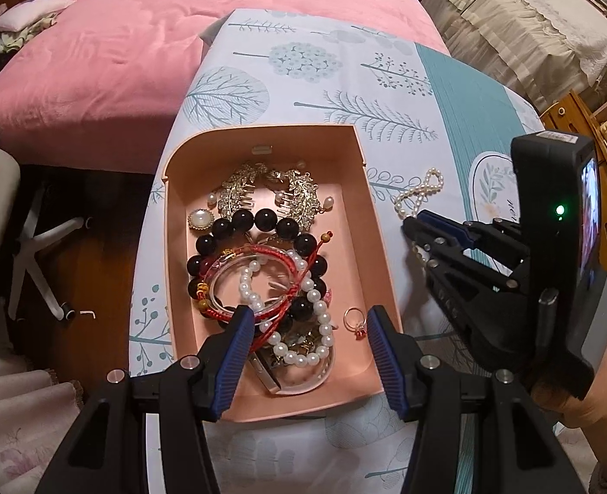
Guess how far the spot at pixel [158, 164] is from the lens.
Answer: about 56.8 cm
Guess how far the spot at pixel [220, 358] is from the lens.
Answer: about 8.3 cm
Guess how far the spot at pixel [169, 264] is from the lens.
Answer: about 13.5 cm
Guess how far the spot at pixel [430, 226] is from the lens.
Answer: about 18.3 cm
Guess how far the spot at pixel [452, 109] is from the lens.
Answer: about 28.3 cm
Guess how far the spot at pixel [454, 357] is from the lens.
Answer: about 19.0 cm
